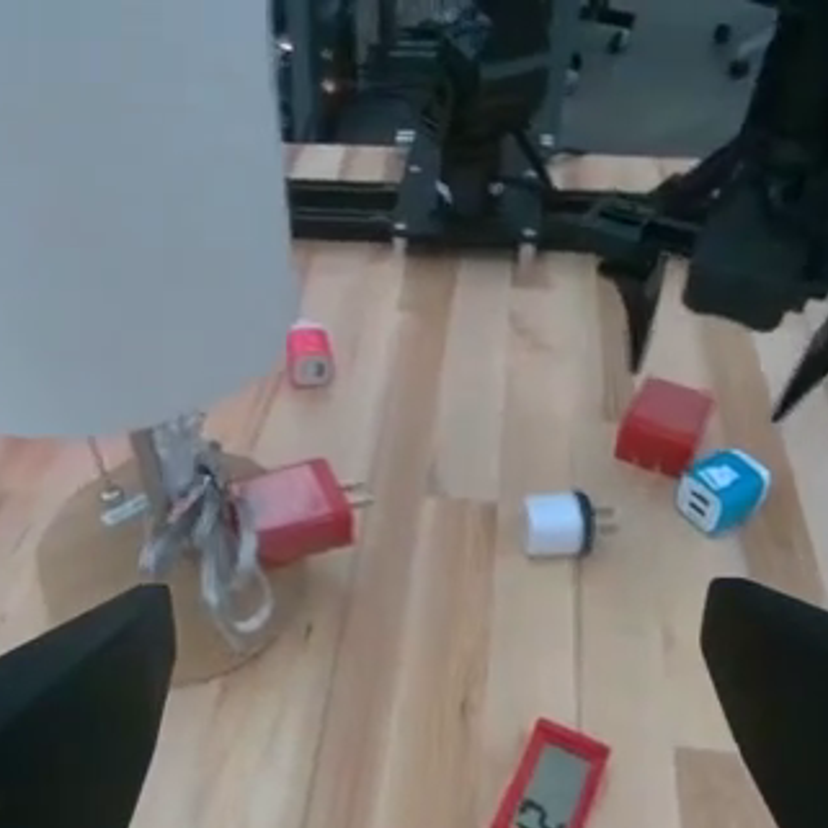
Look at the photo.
Query: 30 mm: is the red charger seen at 664,424 wider than that? Answer in JSON.
Result: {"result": true}
Query: Estimate depth: the red charger seen at 664,424. Use millimeters. Answer in JSON.
Result: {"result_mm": 512}
